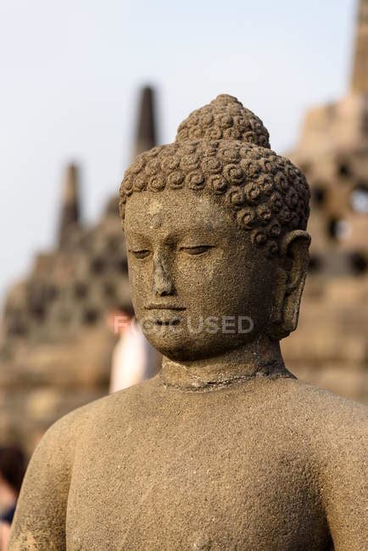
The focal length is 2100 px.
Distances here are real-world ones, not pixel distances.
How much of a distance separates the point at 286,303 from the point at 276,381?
0.35 m

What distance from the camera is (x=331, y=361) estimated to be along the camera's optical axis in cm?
2759

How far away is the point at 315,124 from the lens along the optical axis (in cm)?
4656

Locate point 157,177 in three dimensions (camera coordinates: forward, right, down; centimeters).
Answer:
(665, -8, -31)

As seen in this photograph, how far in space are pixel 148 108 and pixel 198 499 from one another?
53784 millimetres

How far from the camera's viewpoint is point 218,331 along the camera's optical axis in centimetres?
656

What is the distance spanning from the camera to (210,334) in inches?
258

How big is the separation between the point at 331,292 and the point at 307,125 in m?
13.0

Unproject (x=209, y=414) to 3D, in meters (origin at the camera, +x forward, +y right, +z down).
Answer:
(6.41, 0.08, 0.42)

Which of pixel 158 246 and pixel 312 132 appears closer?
pixel 158 246

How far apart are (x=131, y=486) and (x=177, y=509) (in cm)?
25

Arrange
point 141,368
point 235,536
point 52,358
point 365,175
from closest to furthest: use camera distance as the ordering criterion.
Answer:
point 235,536 → point 141,368 → point 52,358 → point 365,175

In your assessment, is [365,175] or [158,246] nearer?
[158,246]

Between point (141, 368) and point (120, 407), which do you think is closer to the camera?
point (120, 407)

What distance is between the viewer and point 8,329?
208ft

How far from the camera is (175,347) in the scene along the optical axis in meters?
6.61

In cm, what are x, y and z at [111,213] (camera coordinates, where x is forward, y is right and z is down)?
(5875, -202, -174)

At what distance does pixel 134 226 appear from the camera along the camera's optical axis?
6.77 meters

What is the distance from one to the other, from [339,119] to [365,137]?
1.09m

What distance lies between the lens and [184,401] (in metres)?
6.60

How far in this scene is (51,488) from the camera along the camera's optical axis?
6.96 meters

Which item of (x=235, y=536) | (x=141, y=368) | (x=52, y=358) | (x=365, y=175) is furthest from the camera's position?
(x=365, y=175)

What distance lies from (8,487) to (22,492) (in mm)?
4383
